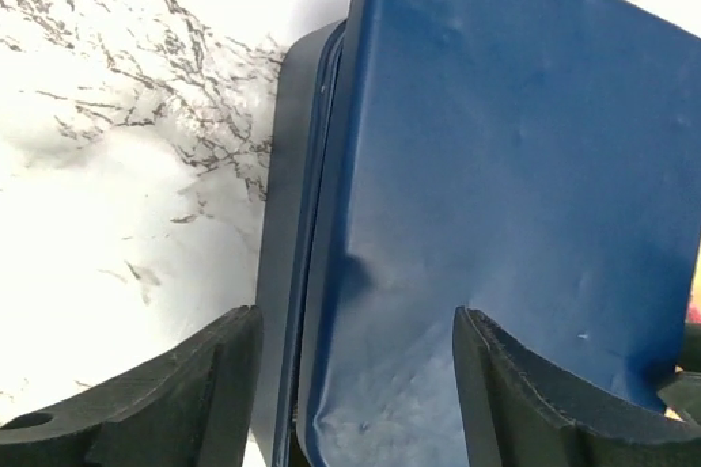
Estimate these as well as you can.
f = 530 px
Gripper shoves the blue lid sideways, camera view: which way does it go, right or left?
Right
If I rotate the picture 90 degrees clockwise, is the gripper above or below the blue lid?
Above
